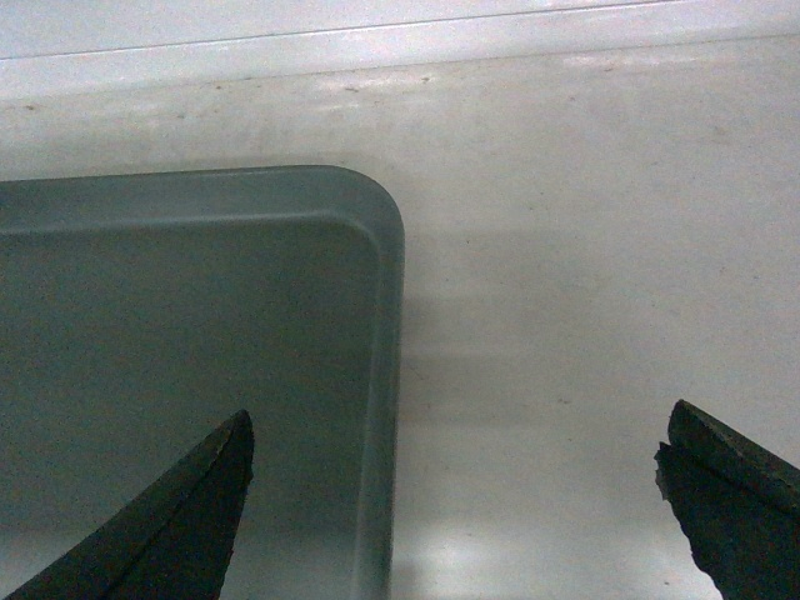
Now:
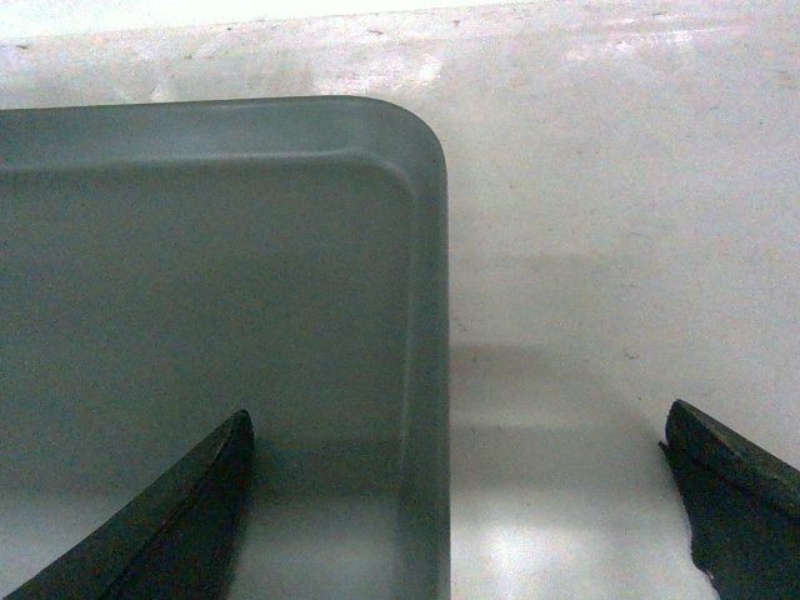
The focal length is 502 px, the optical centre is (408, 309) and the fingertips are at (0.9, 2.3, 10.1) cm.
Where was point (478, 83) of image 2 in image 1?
[443, 140]
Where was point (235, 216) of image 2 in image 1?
[220, 273]
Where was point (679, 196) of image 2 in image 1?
[619, 248]
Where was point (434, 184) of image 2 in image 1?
[395, 244]
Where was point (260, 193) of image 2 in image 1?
[242, 251]
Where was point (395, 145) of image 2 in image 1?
[362, 209]
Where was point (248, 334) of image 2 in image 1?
[232, 376]
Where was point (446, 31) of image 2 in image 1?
[416, 89]
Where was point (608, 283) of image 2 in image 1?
[552, 334]
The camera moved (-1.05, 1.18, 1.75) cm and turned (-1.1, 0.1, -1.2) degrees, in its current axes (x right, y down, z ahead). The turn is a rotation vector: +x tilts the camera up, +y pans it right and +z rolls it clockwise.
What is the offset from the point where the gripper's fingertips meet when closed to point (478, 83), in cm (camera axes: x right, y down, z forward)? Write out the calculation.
In image 1: (443, 140)
Lens distortion: small
With the camera's turn undone = (443, 140) rotated by (1.1, -0.1, 1.2) degrees = (446, 130)
Parallax in y = 130 − 83 = 47 px
Pixels from centre = 130 − 309 = -179 px
Depth = (focal length × move down − pixels from centre × move ahead) ÷ parallax = (502 × 1.18 − (-179) × 1.75) ÷ 47 = (592.36 − (-313.25)) ÷ 47 = 905.61 ÷ 47 = 19.3 cm
Right of the camera = (x − centre x) × depth ÷ focal length = (478 − 408) × 19.3 ÷ 502 = 2.7 cm
Down from the camera = (y − centre y) × depth ÷ focal length = (83 − 309) × 19.3 ÷ 502 = -8.7 cm
Offset = (right, down, depth) − fingertips = (2.7, -8.7, 19.3) − (0.9, 2.3, 10.1) = (1.8, -11.0, 9.2) cm
Between the fingers? no
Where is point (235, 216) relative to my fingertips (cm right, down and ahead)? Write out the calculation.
In image 1: (220, 273)
Lens distortion: small
With the camera's turn undone = (220, 273) rotated by (1.1, -0.1, 1.2) degrees = (220, 259)
Parallax in y = 259 − 216 = 43 px
Pixels from centre = 259 − 309 = -50 px
Depth = (focal length × move down − pixels from centre × move ahead) ÷ parallax = (502 × 1.18 − (-50) × 1.75) ÷ 43 = (592.36 − (-87.5)) ÷ 43 = 679.86 ÷ 43 = 15.8 cm
Right of the camera = (x − centre x) × depth ÷ focal length = (235 − 408) × 15.8 ÷ 502 = -5.4 cm
Down from the camera = (y − centre y) × depth ÷ focal length = (216 − 309) × 15.8 ÷ 502 = -2.9 cm
Offset = (right, down, depth) − fingertips = (-5.4, -2.9, 15.8) − (0.9, 2.3, 10.1) = (-6.3, -5.2, 5.7) cm
Between the fingers? no
